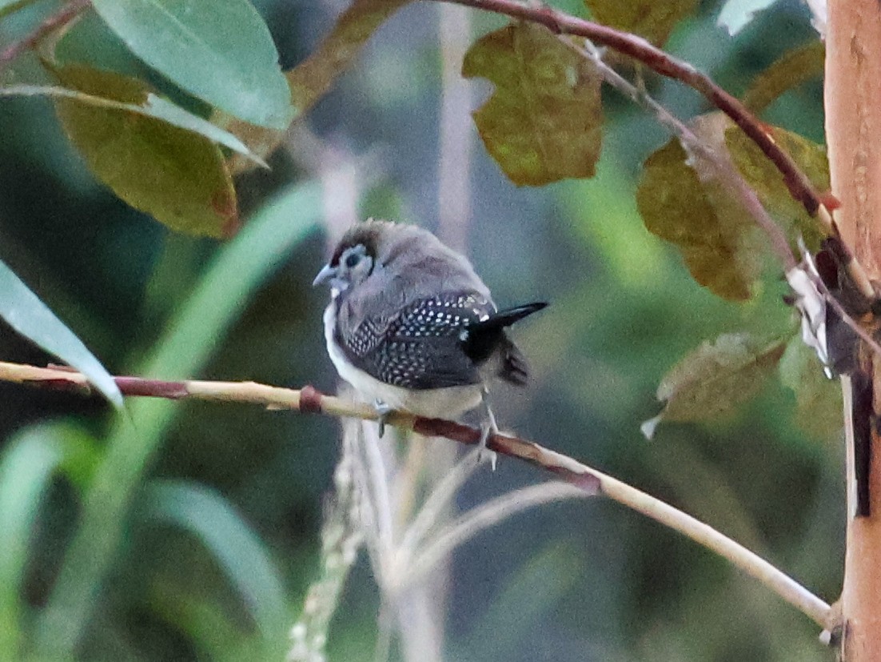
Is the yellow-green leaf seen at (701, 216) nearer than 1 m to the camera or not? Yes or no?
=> yes
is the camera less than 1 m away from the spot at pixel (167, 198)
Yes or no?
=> yes
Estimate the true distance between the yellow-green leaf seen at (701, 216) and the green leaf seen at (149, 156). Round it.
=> Around 0.18 m.
